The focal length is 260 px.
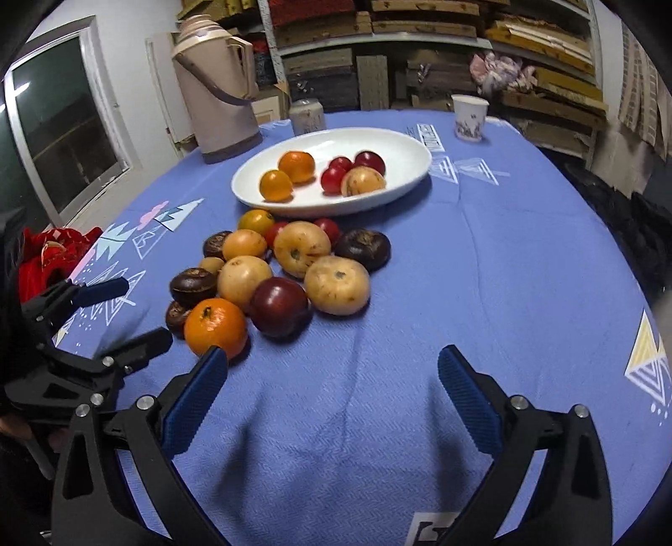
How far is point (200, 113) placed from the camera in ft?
1.40

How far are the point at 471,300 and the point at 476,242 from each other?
7.0cm

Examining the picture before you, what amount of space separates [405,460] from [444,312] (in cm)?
10.2

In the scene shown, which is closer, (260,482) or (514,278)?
(260,482)

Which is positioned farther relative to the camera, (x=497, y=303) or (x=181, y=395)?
(x=497, y=303)

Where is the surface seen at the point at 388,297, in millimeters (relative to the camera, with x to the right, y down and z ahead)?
(41, 16, 186)

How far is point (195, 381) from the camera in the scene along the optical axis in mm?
80

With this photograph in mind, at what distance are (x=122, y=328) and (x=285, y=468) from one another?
22.5 cm

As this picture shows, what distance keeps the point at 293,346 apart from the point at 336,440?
71 millimetres

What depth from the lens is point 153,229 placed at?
34.5 centimetres

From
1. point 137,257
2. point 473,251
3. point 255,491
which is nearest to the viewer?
point 255,491

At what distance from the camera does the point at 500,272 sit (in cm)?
18.2

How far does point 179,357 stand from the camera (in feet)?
0.57

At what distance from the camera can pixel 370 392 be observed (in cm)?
14.0

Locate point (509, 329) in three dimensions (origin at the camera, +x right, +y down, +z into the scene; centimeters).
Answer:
(12.4, 3.7, 14.7)

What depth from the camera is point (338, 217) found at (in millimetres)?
262

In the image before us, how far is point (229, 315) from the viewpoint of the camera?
0.516ft
